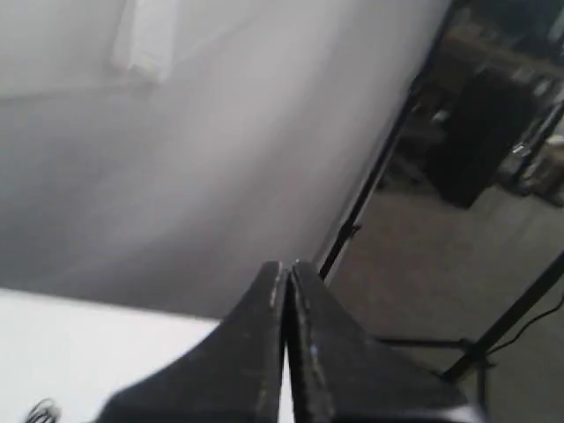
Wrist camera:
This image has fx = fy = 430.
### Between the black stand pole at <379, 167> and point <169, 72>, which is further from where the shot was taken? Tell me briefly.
Looks like the black stand pole at <379, 167>.

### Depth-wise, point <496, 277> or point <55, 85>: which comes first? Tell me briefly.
Point <55, 85> is nearer.

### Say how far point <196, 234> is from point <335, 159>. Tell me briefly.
40.2 centimeters

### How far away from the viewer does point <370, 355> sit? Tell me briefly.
About 7.0 centimeters.

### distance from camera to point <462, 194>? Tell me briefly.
Roughly 321.0 centimeters from the viewpoint.

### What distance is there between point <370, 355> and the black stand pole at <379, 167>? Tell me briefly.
~108.4 centimeters

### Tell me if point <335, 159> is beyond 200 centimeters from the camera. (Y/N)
N

